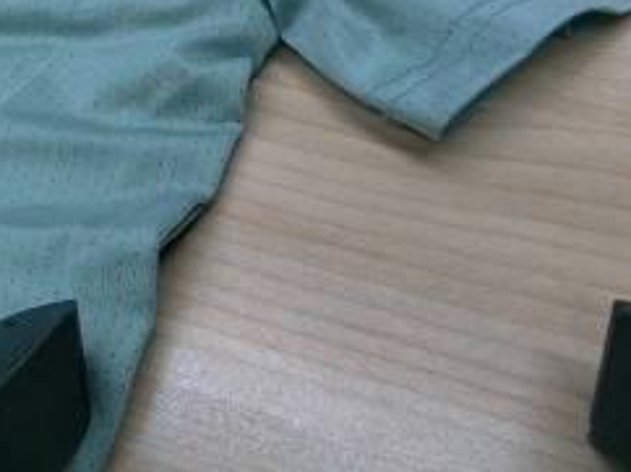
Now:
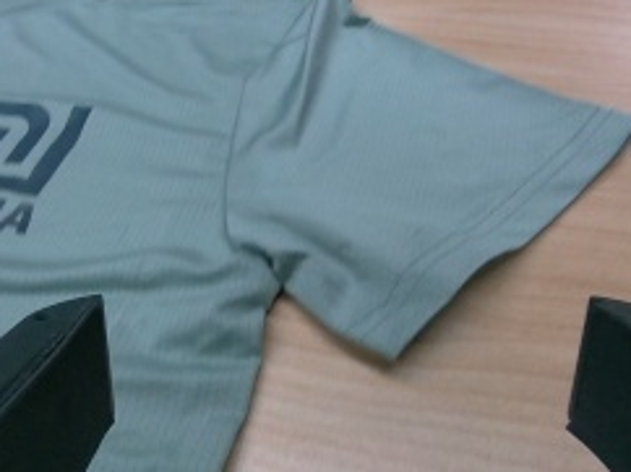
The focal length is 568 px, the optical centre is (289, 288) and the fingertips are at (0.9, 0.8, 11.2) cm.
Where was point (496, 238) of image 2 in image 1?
out of view
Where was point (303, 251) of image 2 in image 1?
out of view
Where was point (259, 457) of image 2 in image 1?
[234, 257]
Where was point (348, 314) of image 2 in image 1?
[374, 70]
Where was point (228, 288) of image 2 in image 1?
[201, 27]
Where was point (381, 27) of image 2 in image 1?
out of view
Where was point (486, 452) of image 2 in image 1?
[562, 267]
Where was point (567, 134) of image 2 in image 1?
out of view
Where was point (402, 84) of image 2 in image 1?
out of view
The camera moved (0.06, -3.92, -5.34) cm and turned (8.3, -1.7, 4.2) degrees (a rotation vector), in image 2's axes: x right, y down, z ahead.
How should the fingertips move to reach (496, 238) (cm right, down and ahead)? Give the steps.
In image 1: out of view, so can't triangulate
Estimated depth ≈ 20.0 cm
Right of the camera = (x − centre x) × depth / focal length = (496 − 289) × 20.0 / 568 = 7.3 cm
Down from the camera = (y − centre y) × depth / focal length = (238 − 288) × 20.0 / 568 = -1.8 cm
Offset = (right, down, depth) − fingertips = (7.3, -1.8, 20.0) − (0.9, 0.8, 11.2) = (6.4, -2.6, 8.8) cm
Between the fingers? no
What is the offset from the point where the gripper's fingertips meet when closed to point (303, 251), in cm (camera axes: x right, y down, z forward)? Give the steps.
In image 1: out of view, so can't triangulate
Estimated depth ≈ 19.6 cm
Right of the camera = (x − centre x) × depth / focal length = (303 − 289) × 19.6 / 568 = 0.5 cm
Down from the camera = (y − centre y) × depth / focal length = (251 − 288) × 19.6 / 568 = -1.3 cm
Offset = (right, down, depth) − fingertips = (0.5, -1.3, 19.6) − (0.9, 0.8, 11.2) = (-0.4, -2.1, 8.4) cm
Between the fingers? no
